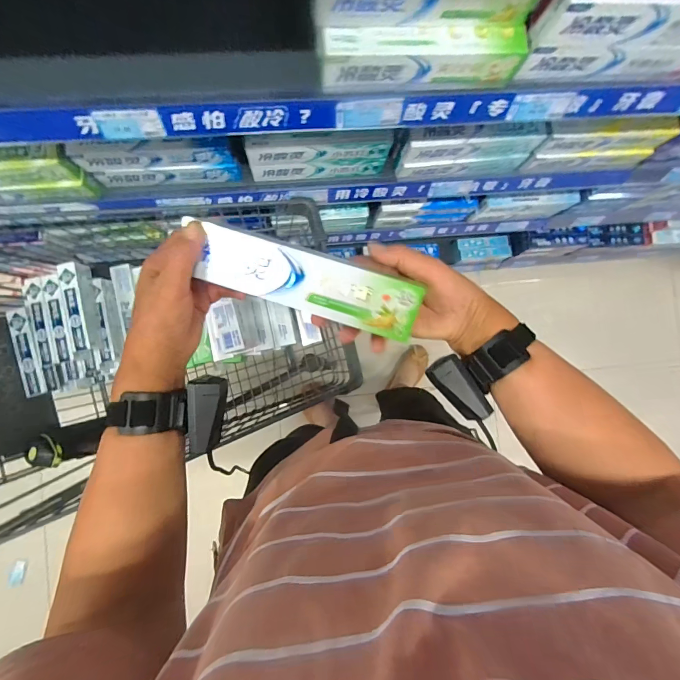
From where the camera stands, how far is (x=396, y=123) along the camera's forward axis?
18.60 inches

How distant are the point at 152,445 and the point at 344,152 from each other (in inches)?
19.67

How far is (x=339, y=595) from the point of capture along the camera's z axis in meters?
0.192

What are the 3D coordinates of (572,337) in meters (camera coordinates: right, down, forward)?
(1.208, -0.012, 1.897)

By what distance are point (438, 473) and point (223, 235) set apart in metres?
0.276

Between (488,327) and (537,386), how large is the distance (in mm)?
69

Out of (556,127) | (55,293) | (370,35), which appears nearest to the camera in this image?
(370,35)

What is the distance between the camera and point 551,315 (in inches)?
75.70

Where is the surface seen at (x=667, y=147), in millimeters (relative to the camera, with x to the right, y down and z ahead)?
(585, -344, 652)

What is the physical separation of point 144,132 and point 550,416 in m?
0.552

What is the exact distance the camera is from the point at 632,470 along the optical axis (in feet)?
0.940

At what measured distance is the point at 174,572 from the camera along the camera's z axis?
319mm

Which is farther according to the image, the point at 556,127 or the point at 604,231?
the point at 604,231

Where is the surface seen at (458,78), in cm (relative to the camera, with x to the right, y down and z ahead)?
(13.9, -30.9, 43.1)

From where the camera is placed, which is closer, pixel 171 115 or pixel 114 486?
pixel 114 486

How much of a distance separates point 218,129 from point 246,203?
19.8cm

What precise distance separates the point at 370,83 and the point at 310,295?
27.8cm

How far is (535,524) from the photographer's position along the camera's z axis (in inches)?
8.22

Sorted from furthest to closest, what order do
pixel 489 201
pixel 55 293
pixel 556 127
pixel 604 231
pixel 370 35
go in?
pixel 604 231 → pixel 489 201 → pixel 55 293 → pixel 556 127 → pixel 370 35

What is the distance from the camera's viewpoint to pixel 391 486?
0.932ft

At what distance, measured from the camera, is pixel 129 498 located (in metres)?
0.304

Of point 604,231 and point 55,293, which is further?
point 604,231

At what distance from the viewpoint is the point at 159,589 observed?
0.985ft
